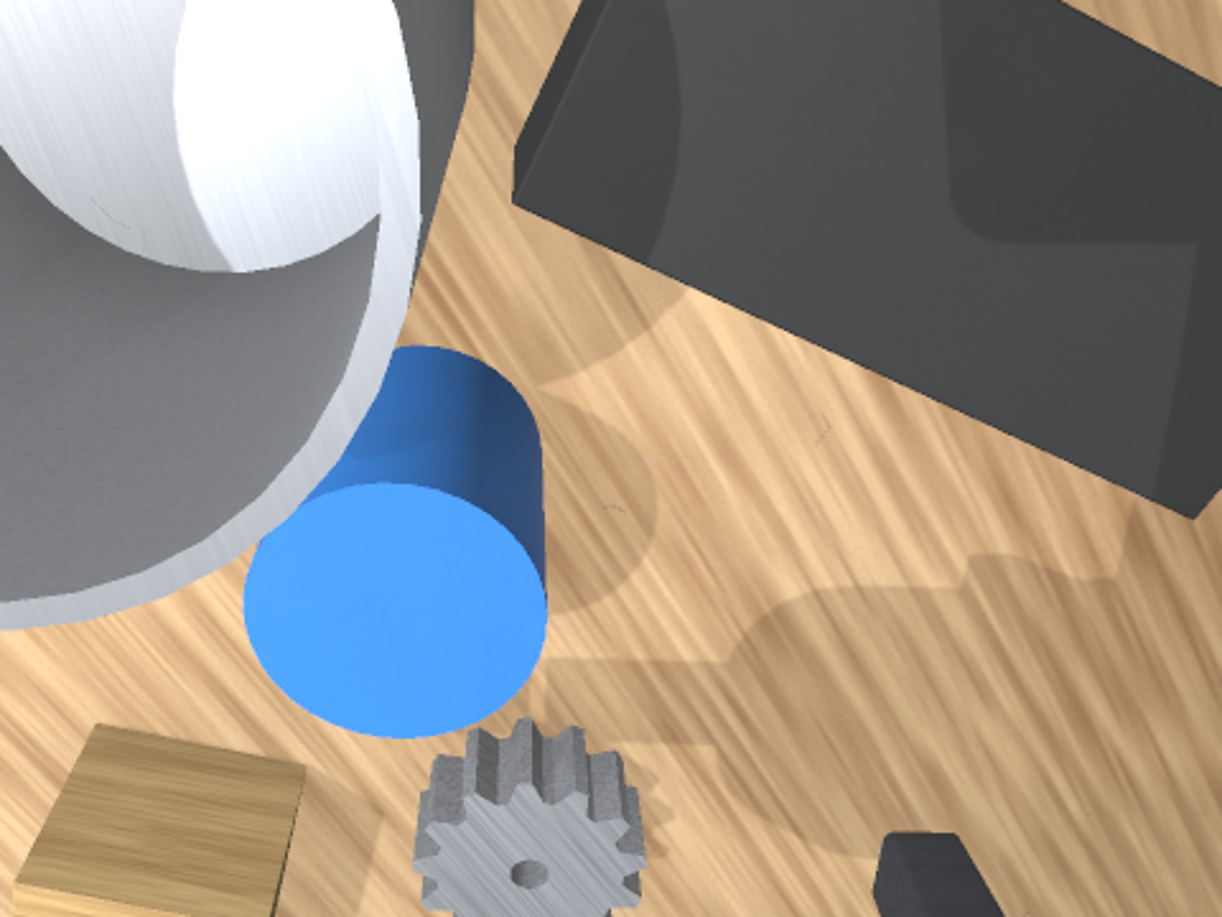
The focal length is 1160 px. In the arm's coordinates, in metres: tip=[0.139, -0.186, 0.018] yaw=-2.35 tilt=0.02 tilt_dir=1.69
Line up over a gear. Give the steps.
Gear: at (528, 829)
Spot straight below the gripper: (424, 622)
Offset right in the image: about 0.017 m
Offset up in the image: about -0.069 m
Image right, in the arm's axes = (cos(yaw), sin(yaw)) = (cos(-2.35), sin(-2.35)) = (-0.703, -0.711)
Image up, in the arm's axes = (-sin(yaw), cos(yaw)) = (0.711, -0.703)
Move = offset right * image right + offset up * image up = 0.017 * (-0.703, -0.711) + (-0.069) * (0.711, -0.703) = (-0.061, 0.036) m
New position = tip + move = (0.139, -0.186) + (-0.061, 0.036) = (0.078, -0.150) m
Length of the move = sqrt((-0.061)^2 + 0.036^2) = 0.071 m
Lined up to begin with (within 0.02 m)? 0.071 >= 0.02, so no
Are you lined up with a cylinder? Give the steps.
Cylinder: at (411, 559)
Spot straight below the gripper: (424, 622)
Offset right in the image: about -0.001 m
Offset up in the image: about 0.010 m
Image right, in the arm's axes = (cos(yaw), sin(yaw)) = (cos(-2.35), sin(-2.35)) = (-0.703, -0.711)
Image up, in the arm's axes = (-sin(yaw), cos(yaw)) = (0.711, -0.703)
Move = offset right * image right + offset up * image up = -0.001 * (-0.703, -0.711) + 0.010 * (0.711, -0.703) = (0.008, -0.006) m
New position = tip + move = (0.139, -0.186) + (0.008, -0.006) = (0.147, -0.192) m
Length of the move = sqrt(0.008^2 + (-0.006)^2) = 0.010 m
Lined up (within 0.02 m)? 0.010 < 0.02, so yes
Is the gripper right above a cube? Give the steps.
Cube: at (161, 831)
Spot straight below the gripper: (424, 622)
Offset right in the image: about -0.052 m
Offset up in the image: about -0.067 m
Image right, in the arm's axes = (cos(yaw), sin(yaw)) = (cos(-2.35), sin(-2.35)) = (-0.703, -0.711)
Image up, in the arm's axes = (-sin(yaw), cos(yaw)) = (0.711, -0.703)
Move = offset right * image right + offset up * image up = -0.052 * (-0.703, -0.711) + (-0.067) * (0.711, -0.703) = (-0.011, 0.084) m
New position = tip + move = (0.139, -0.186) + (-0.011, 0.084) = (0.128, -0.102) m
Length of the move = sqrt((-0.011)^2 + 0.084^2) = 0.085 m
Lined up (within 0.02 m)? 0.085 >= 0.02, so no
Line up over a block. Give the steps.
Block: at (953, 210)
Spot straight below the gripper: (424, 622)
Offset right in the image: about 0.068 m
Offset up in the image: about 0.057 m
Image right, in the arm's axes = (cos(yaw), sin(yaw)) = (cos(-2.35), sin(-2.35)) = (-0.703, -0.711)
Image up, in the arm's axes = (-sin(yaw), cos(yaw)) = (0.711, -0.703)
Move = offset right * image right + offset up * image up = 0.068 * (-0.703, -0.711) + 0.057 * (0.711, -0.703) = (-0.007, -0.088) m
New position = tip + move = (0.139, -0.186) + (-0.007, -0.088) = (0.132, -0.274) m
Length of the move = sqrt((-0.007)^2 + (-0.088)^2) = 0.088 m
Lined up to begin with (within 0.02 m)? 0.088 >= 0.02, so no
